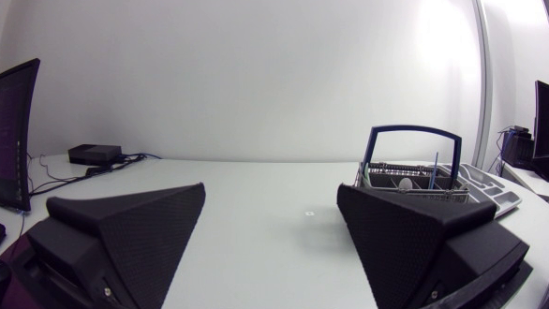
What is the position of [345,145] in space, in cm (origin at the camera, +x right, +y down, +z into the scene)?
(29.4, -3.4, 84.9)

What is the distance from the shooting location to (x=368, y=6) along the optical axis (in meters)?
0.684

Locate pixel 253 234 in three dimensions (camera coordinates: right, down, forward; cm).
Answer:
(-3.9, 15.2, 38.1)

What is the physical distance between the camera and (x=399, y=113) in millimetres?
838

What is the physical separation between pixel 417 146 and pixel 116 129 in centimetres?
141.1

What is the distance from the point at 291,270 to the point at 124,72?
895mm

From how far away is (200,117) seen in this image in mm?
754

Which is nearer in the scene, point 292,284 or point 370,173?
point 292,284

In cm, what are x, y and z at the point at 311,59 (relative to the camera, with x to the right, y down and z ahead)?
(14.2, -35.6, 73.6)

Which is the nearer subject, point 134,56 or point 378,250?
point 378,250

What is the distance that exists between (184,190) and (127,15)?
38.12 inches

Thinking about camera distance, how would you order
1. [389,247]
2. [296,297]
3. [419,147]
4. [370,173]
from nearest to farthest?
[389,247] < [296,297] < [370,173] < [419,147]

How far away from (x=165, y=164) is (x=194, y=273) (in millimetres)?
545

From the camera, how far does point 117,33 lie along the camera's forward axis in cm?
60.4

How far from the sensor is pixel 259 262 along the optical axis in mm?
306

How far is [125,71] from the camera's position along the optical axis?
0.661m

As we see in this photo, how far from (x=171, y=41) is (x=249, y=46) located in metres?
0.306

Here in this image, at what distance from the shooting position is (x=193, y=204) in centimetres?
9.0

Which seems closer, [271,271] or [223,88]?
[271,271]

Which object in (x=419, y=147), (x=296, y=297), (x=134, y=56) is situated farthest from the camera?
(x=419, y=147)

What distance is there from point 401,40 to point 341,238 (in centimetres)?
89.2

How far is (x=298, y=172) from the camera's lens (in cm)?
71.4

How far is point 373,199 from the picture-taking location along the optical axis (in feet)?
0.242
